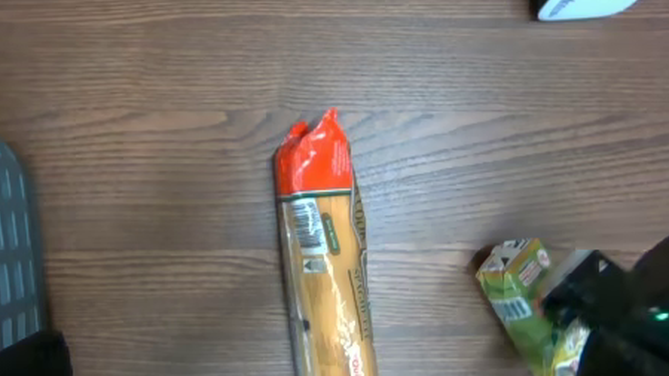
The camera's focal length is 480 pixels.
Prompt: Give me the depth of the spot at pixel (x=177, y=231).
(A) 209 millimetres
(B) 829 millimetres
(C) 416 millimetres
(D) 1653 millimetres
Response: C

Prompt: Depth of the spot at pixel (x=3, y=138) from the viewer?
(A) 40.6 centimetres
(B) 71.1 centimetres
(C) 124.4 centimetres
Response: A

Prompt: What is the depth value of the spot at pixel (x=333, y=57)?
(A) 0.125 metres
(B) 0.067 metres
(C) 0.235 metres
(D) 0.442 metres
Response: D

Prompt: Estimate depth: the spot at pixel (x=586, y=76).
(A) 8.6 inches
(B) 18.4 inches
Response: B

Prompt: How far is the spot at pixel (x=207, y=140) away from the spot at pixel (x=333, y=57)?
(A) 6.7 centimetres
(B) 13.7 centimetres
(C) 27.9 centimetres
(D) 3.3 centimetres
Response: B

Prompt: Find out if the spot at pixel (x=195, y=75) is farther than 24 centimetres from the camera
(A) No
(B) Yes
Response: B

